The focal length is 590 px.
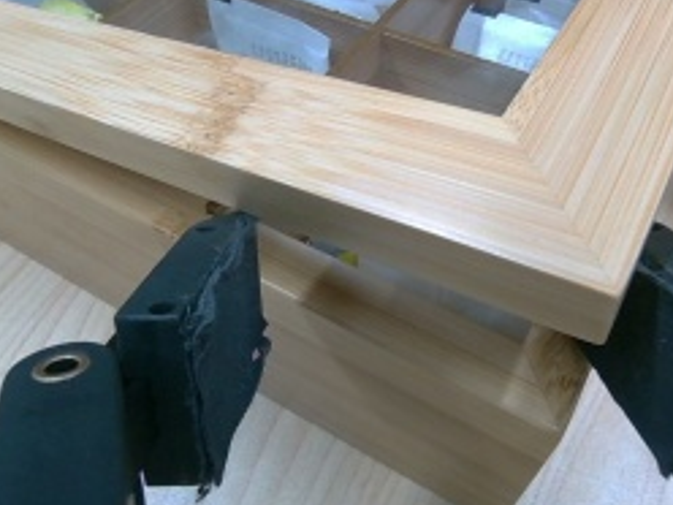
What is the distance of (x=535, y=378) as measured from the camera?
10.0 cm

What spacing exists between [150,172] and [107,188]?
0.091ft

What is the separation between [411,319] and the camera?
0.358ft

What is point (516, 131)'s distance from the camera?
0.286ft

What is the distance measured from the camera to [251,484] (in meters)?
0.17

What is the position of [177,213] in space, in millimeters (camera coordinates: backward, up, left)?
(-121, 8, 31)

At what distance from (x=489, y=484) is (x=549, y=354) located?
0.05m

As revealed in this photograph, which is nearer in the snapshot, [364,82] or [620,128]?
[620,128]

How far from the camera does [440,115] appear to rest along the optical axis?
3.61 inches

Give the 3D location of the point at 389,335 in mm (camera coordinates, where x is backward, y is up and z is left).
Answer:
(-109, -15, -10)

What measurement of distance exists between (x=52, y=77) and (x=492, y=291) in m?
0.09

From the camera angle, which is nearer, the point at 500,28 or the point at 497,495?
the point at 497,495

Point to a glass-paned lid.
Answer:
(348, 147)

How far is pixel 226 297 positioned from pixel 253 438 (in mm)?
99

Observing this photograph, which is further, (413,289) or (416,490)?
(416,490)

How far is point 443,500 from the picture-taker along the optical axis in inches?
6.20

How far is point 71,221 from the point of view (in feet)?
0.52

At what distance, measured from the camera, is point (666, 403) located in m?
0.08
